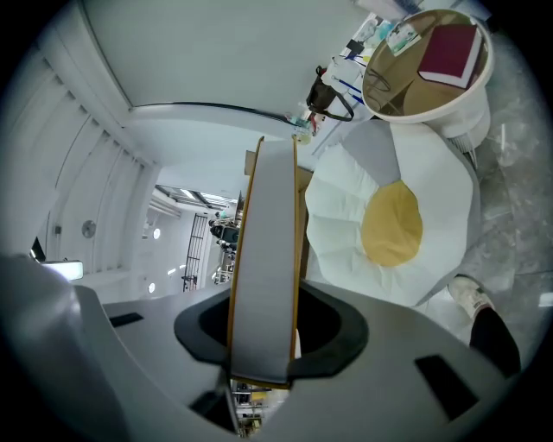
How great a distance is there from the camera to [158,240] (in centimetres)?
532.8

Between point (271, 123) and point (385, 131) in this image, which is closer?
point (385, 131)

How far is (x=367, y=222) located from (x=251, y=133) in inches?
50.28

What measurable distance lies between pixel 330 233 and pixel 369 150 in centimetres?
50.3

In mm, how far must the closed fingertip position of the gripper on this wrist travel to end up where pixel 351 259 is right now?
678

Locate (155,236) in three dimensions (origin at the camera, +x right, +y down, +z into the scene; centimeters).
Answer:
(-619.1, 87.5, 523.4)

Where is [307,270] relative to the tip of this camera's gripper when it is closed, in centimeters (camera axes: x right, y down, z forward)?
(39.5, 60.2, 146.2)

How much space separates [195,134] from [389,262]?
6.541 feet

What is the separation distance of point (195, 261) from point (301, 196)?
6665 mm

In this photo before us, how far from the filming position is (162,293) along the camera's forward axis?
451.3cm

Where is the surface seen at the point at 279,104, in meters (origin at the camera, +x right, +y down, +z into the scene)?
(0.029, -1.106, 1.029)

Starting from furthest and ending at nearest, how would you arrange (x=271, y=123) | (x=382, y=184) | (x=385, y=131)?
(x=271, y=123)
(x=382, y=184)
(x=385, y=131)

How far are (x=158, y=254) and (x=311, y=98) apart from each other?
798.3cm

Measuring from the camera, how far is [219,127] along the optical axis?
3.628 feet

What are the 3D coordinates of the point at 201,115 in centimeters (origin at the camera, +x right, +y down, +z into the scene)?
(-76.5, -106.6, 102.3)

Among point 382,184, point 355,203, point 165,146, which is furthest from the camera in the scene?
point 165,146

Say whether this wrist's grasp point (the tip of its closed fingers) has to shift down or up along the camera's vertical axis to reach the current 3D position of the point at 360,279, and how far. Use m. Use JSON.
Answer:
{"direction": "down", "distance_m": 0.236}

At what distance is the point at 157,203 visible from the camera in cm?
484.1

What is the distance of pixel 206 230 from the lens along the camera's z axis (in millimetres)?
6359

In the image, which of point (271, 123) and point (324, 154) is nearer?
point (324, 154)

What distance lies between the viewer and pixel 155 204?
472.6 cm

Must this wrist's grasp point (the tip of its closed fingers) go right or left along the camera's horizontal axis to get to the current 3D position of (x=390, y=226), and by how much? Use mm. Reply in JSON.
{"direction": "right", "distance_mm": 503}

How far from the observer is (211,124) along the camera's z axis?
1.071 m

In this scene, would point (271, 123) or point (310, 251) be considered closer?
point (271, 123)

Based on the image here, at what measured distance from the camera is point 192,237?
615.8 cm

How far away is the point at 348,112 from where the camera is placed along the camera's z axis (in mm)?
729

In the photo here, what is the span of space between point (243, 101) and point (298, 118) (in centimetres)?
58.2
